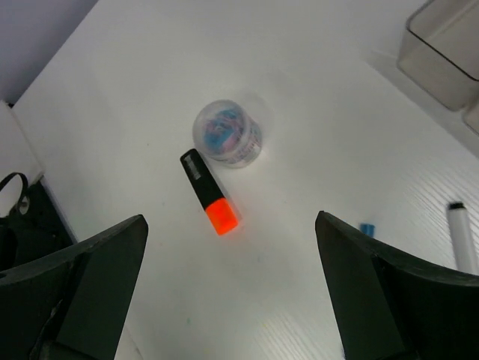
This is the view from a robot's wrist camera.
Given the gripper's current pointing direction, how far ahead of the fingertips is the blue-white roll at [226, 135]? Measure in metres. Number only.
0.145
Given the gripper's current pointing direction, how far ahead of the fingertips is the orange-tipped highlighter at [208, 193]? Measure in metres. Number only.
0.119
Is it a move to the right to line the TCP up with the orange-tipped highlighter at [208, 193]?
no
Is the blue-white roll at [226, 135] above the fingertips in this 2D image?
yes
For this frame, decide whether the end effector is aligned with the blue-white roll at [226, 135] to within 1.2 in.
no
